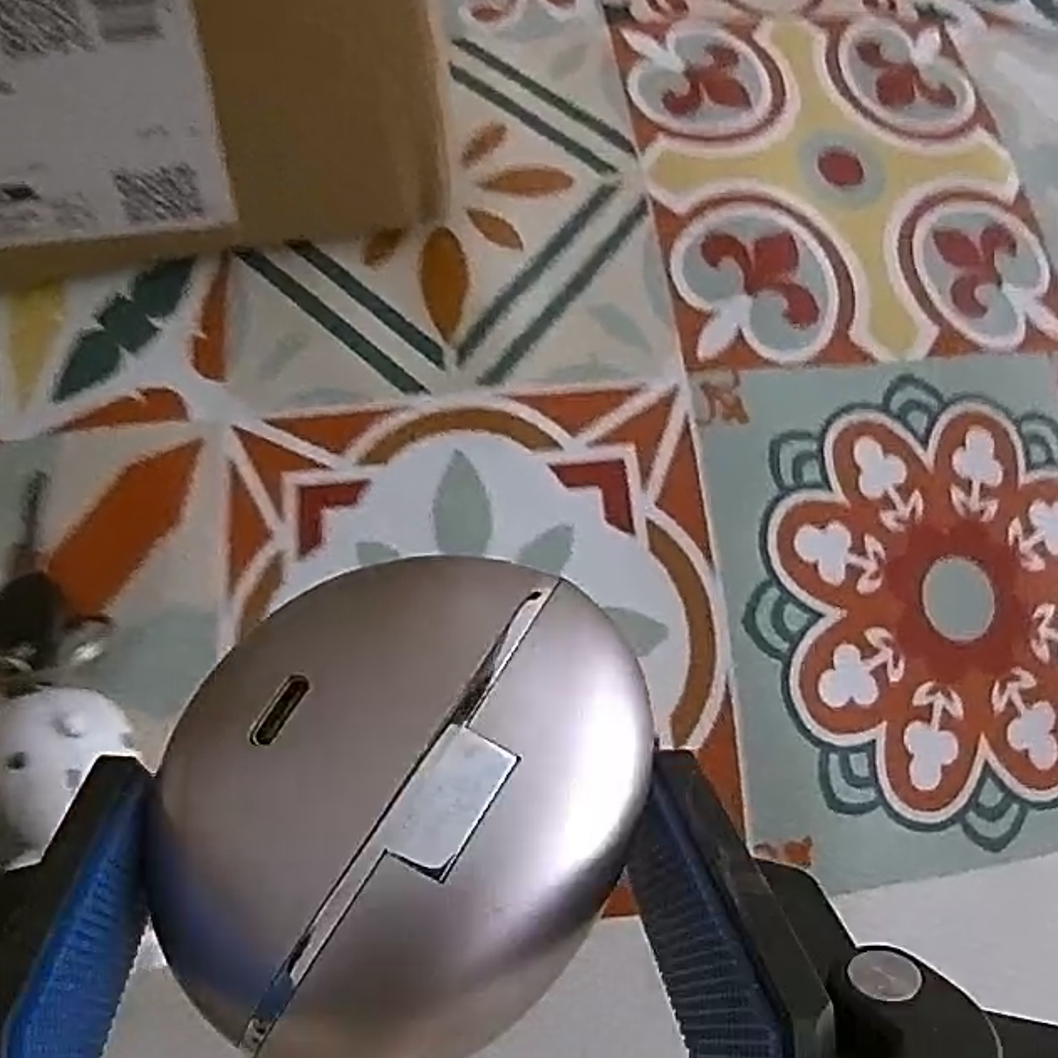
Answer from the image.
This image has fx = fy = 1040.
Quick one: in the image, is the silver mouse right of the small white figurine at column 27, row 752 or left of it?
right

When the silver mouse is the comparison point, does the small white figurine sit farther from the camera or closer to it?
farther

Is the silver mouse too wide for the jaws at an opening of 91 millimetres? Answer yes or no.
no

